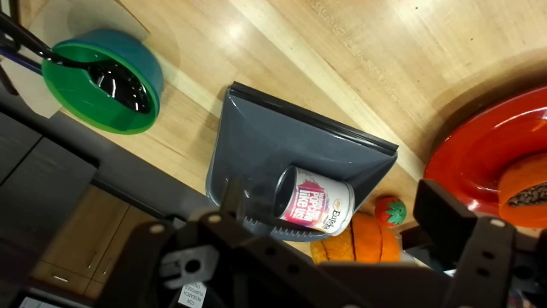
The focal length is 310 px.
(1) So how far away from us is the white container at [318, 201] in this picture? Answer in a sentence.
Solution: In this image, the depth of the white container at [318, 201] is roughly 411 millimetres.
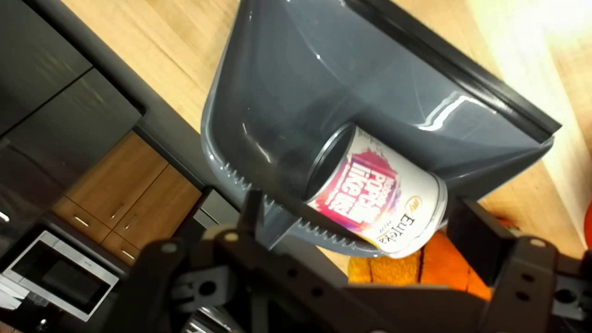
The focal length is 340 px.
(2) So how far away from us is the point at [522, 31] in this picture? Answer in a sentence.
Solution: In this image, the depth of the point at [522, 31] is roughly 203 millimetres.
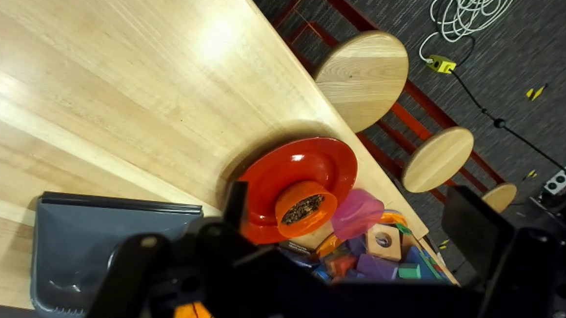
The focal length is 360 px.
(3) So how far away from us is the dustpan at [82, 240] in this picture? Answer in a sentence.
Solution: In this image, the depth of the dustpan at [82, 240] is roughly 519 millimetres.
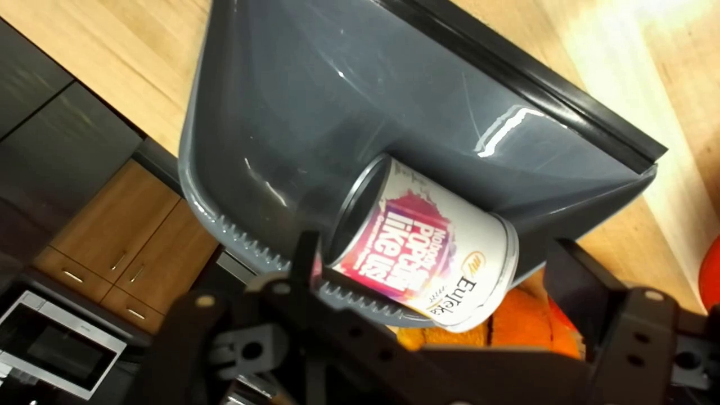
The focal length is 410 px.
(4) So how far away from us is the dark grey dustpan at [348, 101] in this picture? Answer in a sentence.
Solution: In this image, the depth of the dark grey dustpan at [348, 101] is roughly 247 millimetres.
